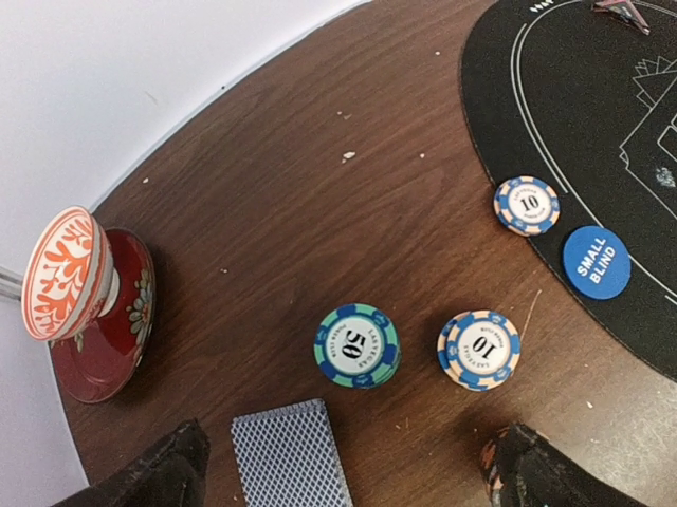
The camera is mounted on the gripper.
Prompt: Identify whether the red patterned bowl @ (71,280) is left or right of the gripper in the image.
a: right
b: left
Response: b

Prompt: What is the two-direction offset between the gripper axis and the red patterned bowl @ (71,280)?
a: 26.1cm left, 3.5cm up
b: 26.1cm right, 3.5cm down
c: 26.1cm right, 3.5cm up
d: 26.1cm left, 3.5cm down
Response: d

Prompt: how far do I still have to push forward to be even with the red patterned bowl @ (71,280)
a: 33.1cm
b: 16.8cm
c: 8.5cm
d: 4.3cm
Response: b

